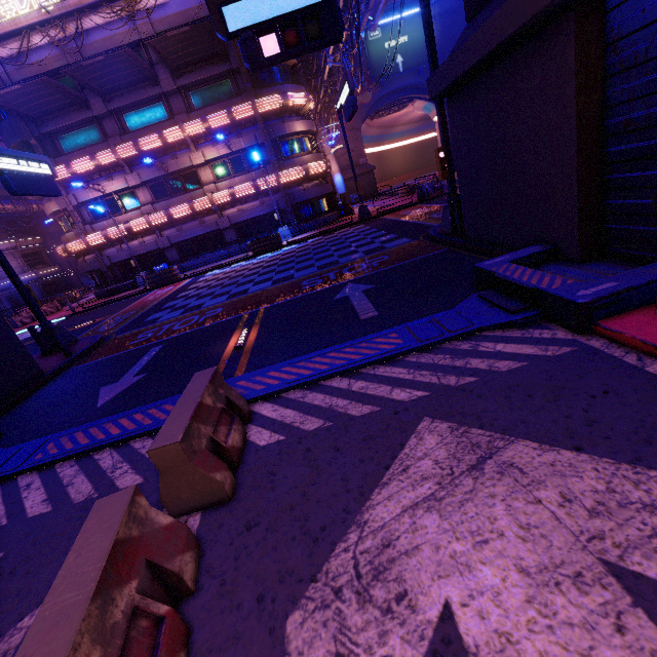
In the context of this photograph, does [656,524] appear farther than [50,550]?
No

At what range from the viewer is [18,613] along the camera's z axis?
109 inches

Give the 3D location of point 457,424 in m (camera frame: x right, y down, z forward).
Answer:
(1.27, 0.94, 3.23)

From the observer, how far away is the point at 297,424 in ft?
13.1

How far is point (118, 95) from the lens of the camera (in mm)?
22297

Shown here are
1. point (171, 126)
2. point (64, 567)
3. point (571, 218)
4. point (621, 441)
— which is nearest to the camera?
point (64, 567)

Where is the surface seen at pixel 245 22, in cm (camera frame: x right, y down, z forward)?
(-203, -753, 807)

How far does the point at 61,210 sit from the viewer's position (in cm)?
2484

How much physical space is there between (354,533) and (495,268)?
4.78m

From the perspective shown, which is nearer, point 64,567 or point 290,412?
point 64,567

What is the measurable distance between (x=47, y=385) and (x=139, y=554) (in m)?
9.12

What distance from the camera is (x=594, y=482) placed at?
2.34 m

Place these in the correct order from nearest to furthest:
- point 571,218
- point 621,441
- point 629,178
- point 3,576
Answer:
point 621,441 < point 3,576 < point 629,178 < point 571,218

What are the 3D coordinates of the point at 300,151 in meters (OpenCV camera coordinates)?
(-2.20, -13.81, 25.62)

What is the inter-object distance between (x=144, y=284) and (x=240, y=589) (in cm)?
2475

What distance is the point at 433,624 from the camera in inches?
74.4

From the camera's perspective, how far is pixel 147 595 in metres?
2.15

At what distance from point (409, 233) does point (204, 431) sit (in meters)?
12.1

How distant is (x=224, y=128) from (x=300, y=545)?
2729 centimetres

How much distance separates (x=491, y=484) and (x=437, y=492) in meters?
0.41

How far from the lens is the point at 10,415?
752cm

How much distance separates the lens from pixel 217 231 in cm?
2642
